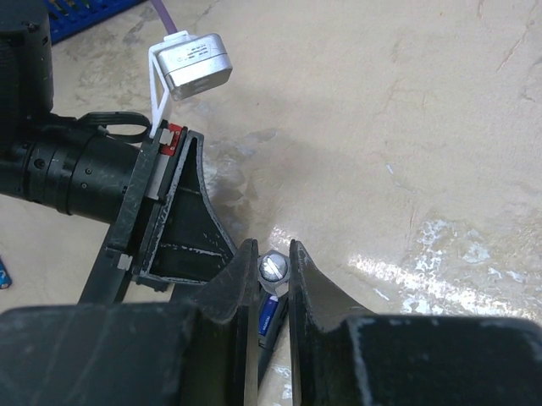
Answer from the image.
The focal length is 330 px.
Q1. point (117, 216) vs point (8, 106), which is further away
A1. point (117, 216)

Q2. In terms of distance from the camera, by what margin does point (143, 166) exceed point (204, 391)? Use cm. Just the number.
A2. 14.7

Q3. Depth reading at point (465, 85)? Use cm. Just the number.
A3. 27.2

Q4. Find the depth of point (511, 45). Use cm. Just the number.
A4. 27.2

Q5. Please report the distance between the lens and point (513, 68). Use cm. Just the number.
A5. 26.6

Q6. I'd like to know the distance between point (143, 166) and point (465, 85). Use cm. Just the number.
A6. 25.8

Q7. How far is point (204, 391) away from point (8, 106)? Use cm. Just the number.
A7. 18.5

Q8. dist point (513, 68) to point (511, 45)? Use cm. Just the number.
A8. 2.3

